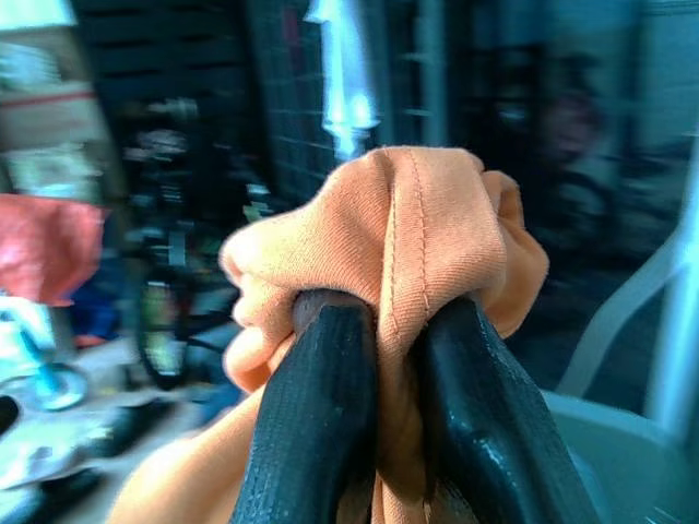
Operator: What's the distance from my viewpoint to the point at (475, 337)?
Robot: 6.4 centimetres
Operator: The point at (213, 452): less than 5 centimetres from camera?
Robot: nope
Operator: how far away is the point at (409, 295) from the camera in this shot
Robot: 6.9 centimetres
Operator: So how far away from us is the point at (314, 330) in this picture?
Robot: 7.0 centimetres
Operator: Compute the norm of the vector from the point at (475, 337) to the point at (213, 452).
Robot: 5.5 centimetres
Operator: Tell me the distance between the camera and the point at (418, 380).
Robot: 6.8 centimetres
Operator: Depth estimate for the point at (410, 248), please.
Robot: 7.3 centimetres
